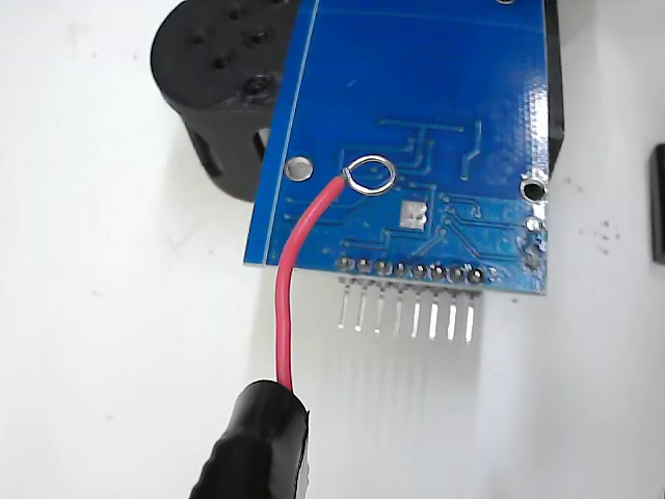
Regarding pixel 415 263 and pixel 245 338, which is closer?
pixel 415 263

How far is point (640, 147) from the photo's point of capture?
0.292 meters

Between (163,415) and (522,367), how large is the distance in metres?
0.142

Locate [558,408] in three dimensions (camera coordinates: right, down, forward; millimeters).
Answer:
(78, 59, 256)

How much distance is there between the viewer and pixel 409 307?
278 mm

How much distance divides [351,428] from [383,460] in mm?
17

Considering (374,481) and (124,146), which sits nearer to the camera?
(374,481)

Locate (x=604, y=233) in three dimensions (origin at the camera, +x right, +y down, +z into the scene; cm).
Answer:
(10.4, -0.8, 27.9)

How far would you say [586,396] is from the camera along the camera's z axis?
25.6 centimetres

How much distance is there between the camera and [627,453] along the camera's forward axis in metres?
0.245

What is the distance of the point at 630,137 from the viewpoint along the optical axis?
11.59 inches

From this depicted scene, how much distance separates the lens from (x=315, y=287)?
0.286 metres

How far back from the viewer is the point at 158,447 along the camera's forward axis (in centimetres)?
26.8

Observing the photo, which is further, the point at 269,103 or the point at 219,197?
the point at 219,197

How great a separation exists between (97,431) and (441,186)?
173 millimetres

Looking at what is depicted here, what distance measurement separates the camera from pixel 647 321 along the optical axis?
10.37 inches

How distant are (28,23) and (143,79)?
4.31 inches
